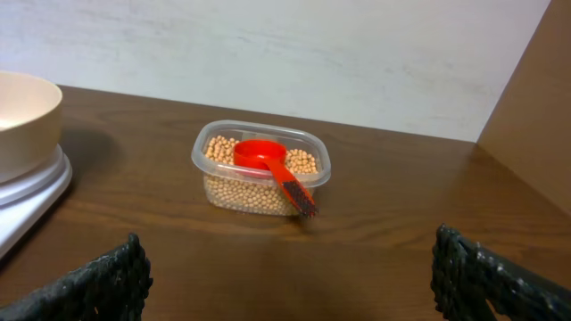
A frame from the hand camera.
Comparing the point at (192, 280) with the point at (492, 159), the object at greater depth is the point at (492, 159).
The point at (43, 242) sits 27 centimetres from the camera.
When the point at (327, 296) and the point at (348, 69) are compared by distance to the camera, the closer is the point at (327, 296).
